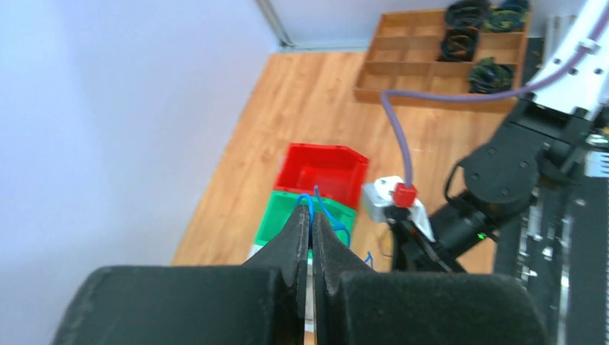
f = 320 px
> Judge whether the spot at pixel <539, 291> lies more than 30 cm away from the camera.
Yes.
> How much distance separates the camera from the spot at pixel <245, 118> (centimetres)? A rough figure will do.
95 cm.
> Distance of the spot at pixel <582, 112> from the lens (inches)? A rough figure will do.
11 in.
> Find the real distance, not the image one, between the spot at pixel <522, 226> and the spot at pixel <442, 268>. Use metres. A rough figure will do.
0.34 m.
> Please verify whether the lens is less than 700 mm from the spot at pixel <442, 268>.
Yes.
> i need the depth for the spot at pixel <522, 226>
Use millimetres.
546 mm.
